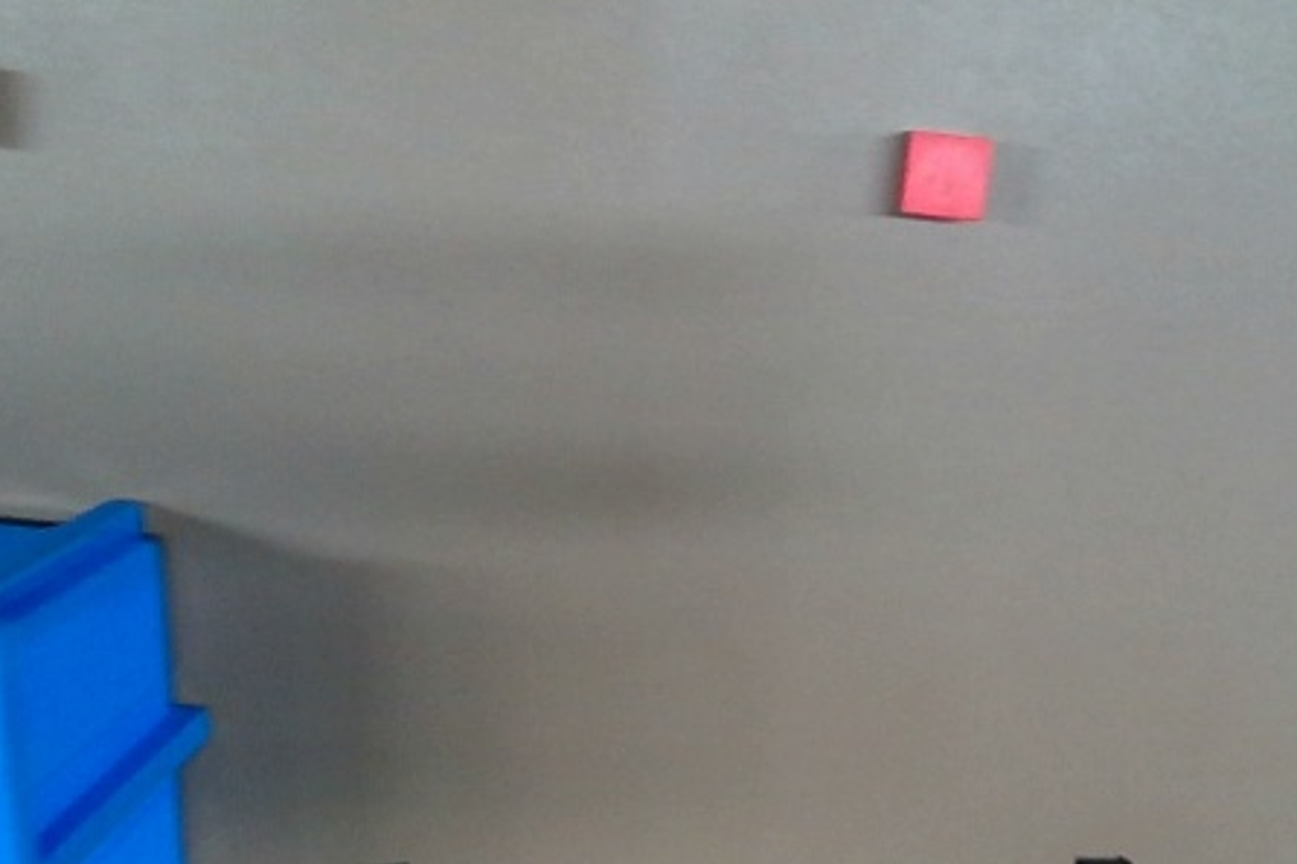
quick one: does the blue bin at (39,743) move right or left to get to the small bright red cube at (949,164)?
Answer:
Right
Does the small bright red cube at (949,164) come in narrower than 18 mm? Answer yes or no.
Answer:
No
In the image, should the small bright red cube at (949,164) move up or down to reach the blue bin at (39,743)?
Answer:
Down
